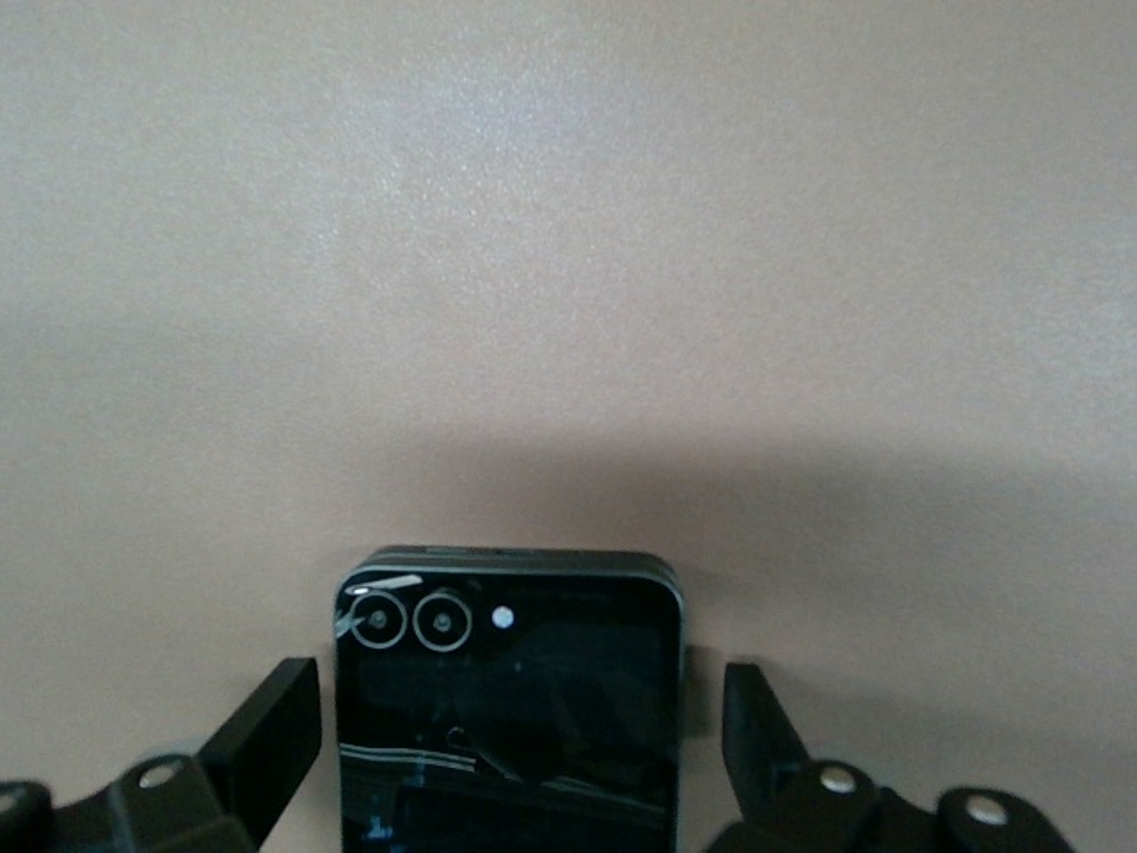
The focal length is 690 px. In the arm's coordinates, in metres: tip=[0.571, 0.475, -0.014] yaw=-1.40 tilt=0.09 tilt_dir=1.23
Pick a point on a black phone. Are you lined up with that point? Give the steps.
Black phone: pixel (510, 713)
Spot straight below the gripper: (527, 679)
Offset right in the image: about 0.001 m
Offset up in the image: about 0.005 m, ignoring height (the point only appears below the landing spot because of the viewpoint)
Image right, in the arm's axes = (cos(yaw), sin(yaw)) = (cos(-1.40), sin(-1.40)) = (0.170, -0.985)
Image up, in the arm's axes = (-sin(yaw), cos(yaw)) = (0.985, 0.170)
Move = offset right * image right + offset up * image up = 0.001 * (0.170, -0.985) + 0.005 * (0.985, 0.170) = (0.005, 0.000) m
Goal = tip + move = (0.571, 0.475) + (0.005, 0.000) = (0.576, 0.475) m
Distance to move = sqrt(0.005^2 + 0.000^2) = 0.005 m
Lined up (within 0.02 m)? 0.005 < 0.02, so yes
